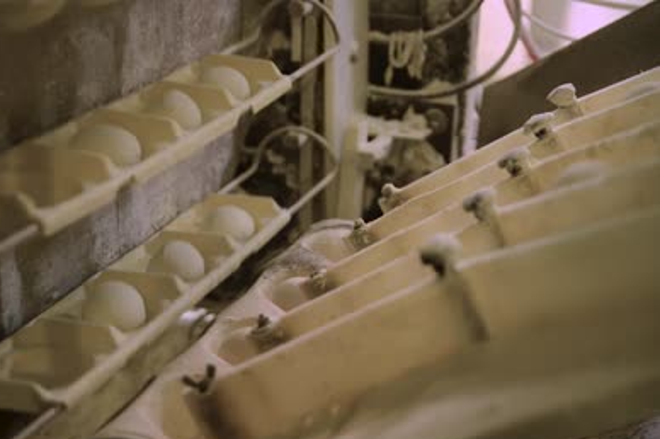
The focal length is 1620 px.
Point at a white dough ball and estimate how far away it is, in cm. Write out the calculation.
Location: (109, 143)
Opposite edges: (75, 135), (142, 152)
Size in the image = √((142 - 75)² + (152 - 135)²) = 69 px
Physical size ≈ 10.0 cm
Distance = focal length × physical size / size in the image = 1620 × 10.0 / 69 = 234.8 cm
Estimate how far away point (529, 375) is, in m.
1.946
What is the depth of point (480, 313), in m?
1.951
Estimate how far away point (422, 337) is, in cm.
198.3
